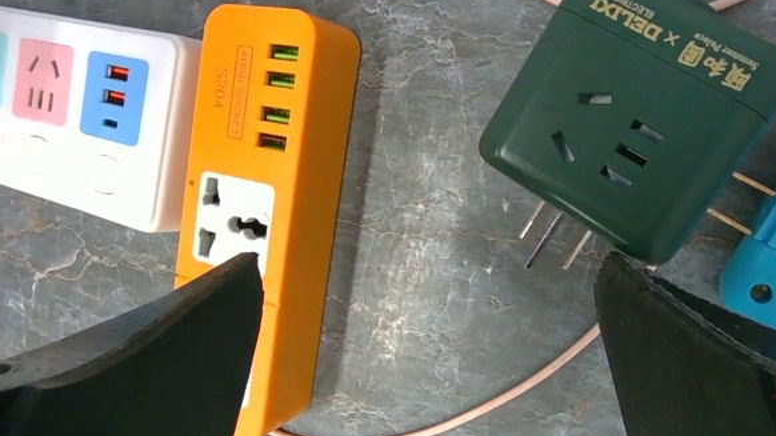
The green adapter — how wide is it in reality? [inches]
Answer:
2.2in.
Between the orange power strip @ (278, 76) and the green adapter @ (643, 100), how far is it? [inches]
Answer:
5.0in.
Okay, the orange power strip versus the green adapter: which one's closer to the camera?
Answer:
The green adapter.
